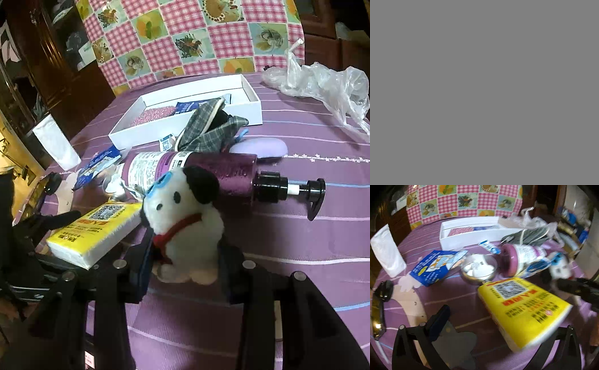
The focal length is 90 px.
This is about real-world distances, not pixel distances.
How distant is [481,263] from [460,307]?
7.9 centimetres

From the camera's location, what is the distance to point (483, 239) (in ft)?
0.710

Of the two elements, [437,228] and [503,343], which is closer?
[503,343]

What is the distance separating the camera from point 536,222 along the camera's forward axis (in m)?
0.277

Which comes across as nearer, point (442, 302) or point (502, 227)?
point (442, 302)

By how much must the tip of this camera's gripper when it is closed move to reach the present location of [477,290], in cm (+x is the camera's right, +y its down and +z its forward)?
(-1.4, -1.8, 0.6)

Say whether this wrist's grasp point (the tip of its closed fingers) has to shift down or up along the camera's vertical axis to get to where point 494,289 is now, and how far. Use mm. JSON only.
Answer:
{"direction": "up", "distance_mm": 23}

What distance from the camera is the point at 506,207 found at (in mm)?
431

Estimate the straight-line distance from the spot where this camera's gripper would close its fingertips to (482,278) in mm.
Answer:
39

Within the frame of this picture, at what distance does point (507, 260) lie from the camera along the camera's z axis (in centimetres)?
13.2

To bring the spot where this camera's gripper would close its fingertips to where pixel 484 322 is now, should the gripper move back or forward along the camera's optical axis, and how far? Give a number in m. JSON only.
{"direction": "back", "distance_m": 0.023}

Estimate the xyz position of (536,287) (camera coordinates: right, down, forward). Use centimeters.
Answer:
(6.2, 0.8, 9.6)

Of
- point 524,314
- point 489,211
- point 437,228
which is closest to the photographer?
point 524,314

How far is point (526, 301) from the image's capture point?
7.5 centimetres

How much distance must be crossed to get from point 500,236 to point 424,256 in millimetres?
220

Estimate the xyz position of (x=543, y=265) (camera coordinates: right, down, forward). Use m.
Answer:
(0.085, -0.022, 0.112)

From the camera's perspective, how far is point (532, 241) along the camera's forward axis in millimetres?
149

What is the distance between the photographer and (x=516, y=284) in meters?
0.110

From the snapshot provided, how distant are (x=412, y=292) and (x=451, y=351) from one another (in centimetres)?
12.7

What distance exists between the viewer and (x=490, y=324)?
106 mm

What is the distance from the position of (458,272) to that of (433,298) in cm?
6.5

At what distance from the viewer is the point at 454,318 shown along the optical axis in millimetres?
108

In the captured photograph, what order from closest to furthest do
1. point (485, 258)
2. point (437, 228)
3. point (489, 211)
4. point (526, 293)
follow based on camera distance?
point (526, 293)
point (485, 258)
point (437, 228)
point (489, 211)

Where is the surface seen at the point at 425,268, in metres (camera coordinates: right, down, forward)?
(-0.118, -0.023, 0.141)

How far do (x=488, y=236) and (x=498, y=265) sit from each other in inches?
3.89

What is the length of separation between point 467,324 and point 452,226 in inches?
14.65

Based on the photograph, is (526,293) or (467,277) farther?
(467,277)
